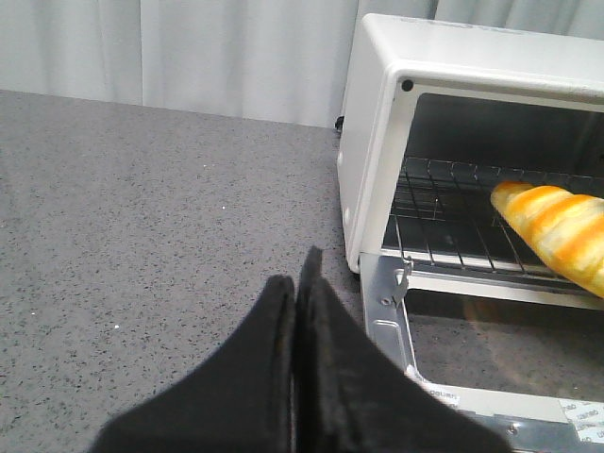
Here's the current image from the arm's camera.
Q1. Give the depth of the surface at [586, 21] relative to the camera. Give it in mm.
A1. about 624 millimeters

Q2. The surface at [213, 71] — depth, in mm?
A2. about 702 millimeters

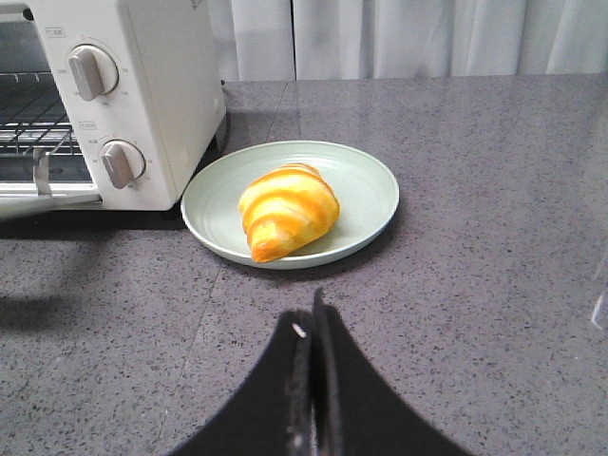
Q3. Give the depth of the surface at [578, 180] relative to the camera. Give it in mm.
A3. about 462 millimeters

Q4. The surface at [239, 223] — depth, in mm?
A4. about 425 millimeters

